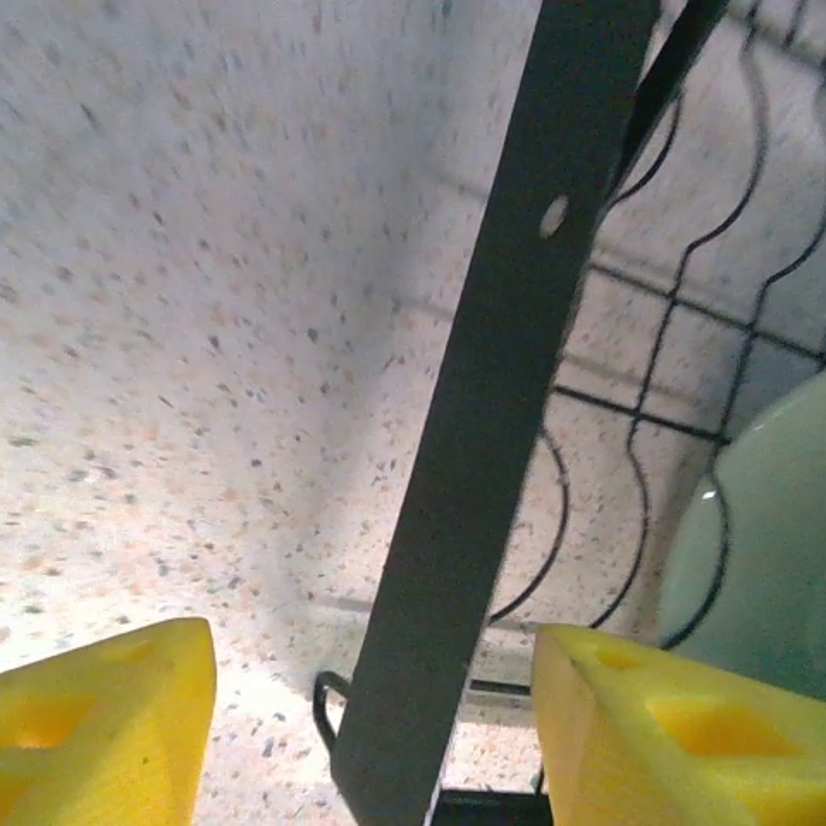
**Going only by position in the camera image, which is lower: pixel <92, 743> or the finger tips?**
In the camera image, pixel <92, 743> appears lower than the finger tips.

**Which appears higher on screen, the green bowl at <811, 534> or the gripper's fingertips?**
In the camera image, the green bowl at <811, 534> appears higher than the gripper's fingertips.

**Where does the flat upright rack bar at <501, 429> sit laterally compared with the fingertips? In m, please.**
Probably 0.027 meters right.

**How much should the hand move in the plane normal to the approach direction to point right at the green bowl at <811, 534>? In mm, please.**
The gripper should go 138 millimeters right and 57 millimeters down.

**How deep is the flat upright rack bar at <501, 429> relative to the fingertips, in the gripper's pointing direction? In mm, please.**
59 millimeters from the fingertips.

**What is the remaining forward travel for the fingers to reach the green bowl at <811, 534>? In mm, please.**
104 millimeters forward.

